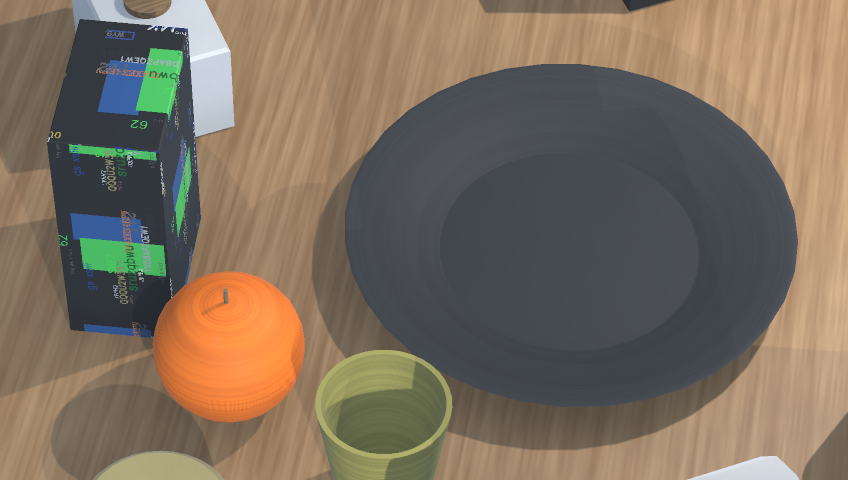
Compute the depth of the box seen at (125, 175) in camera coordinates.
1.6 metres or so.
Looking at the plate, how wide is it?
I'd put it at 0.3 metres.
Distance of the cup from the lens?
About 1.6 metres from the camera.
